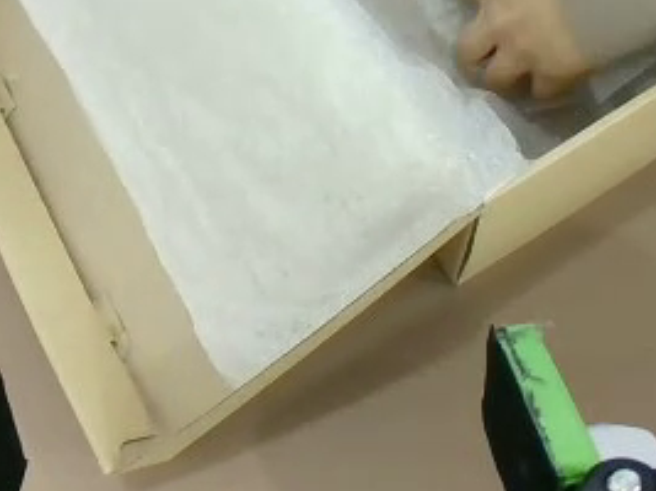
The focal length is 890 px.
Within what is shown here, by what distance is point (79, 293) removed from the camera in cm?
47.8

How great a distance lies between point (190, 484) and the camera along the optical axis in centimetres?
44.7

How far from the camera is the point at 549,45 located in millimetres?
424

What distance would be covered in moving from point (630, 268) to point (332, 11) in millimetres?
219

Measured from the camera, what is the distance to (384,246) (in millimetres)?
389

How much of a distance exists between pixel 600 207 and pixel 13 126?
356 mm

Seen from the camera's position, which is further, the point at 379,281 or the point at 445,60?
the point at 445,60

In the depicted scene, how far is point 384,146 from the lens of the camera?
386 millimetres

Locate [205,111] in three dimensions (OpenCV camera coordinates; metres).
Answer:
(-0.061, -0.067, 0.439)

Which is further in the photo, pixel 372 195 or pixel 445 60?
pixel 445 60

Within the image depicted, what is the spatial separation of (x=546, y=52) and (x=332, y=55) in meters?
0.112

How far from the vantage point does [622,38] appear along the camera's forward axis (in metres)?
0.404

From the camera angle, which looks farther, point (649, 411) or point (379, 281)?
point (649, 411)

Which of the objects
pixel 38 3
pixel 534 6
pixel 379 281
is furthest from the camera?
pixel 38 3

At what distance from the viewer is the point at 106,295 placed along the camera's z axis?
0.483 m

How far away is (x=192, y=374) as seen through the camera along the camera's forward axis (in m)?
0.465

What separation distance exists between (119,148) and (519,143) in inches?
8.81

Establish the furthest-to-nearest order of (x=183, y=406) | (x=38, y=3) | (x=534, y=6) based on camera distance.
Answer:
(x=38, y=3) → (x=183, y=406) → (x=534, y=6)

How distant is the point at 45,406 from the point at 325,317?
0.572 ft

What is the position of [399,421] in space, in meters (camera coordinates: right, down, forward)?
(0.037, 0.091, 0.454)

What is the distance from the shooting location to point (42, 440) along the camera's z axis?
45.7 centimetres

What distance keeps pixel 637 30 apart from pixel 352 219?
0.162 metres

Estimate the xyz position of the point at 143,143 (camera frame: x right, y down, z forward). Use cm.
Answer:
(-9.7, -5.3, 46.1)
